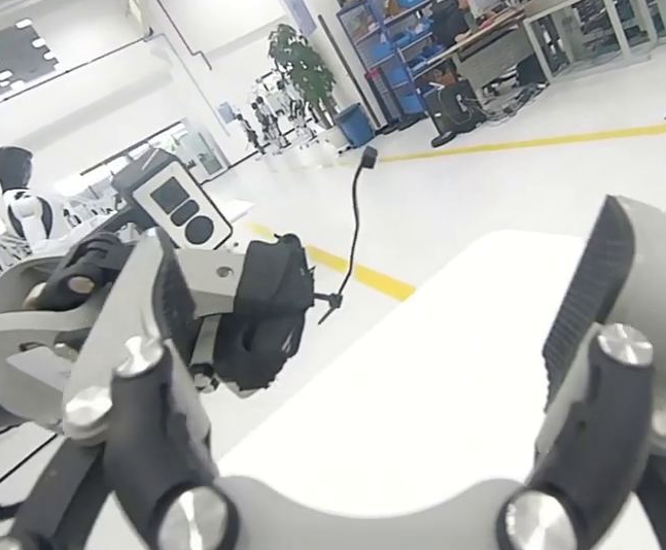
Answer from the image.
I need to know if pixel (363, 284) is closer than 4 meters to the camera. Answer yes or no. yes
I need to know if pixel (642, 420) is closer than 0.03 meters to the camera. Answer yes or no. no
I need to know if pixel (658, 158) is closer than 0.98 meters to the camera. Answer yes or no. no
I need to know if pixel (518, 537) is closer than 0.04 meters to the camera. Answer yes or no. no
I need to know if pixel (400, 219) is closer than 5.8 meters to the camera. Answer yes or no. yes
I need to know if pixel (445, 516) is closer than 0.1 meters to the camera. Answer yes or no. yes
